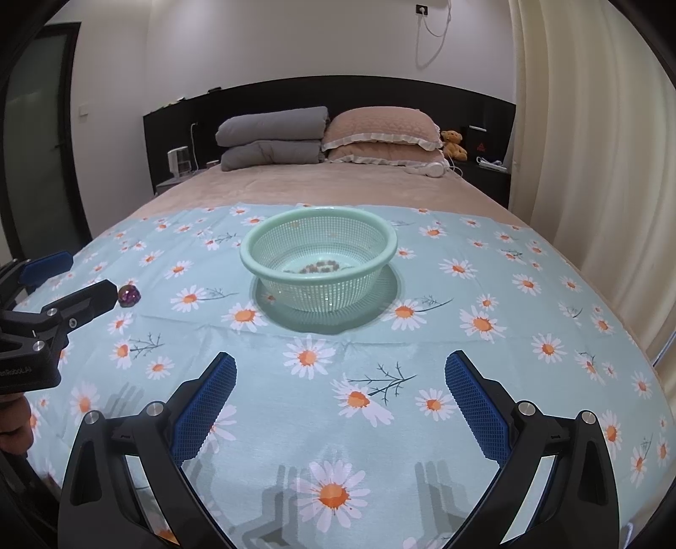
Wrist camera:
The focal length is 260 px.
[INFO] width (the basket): 17.3 centimetres
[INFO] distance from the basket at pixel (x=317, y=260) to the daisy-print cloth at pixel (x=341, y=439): 28.8 centimetres
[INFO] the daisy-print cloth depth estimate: 19.1 centimetres
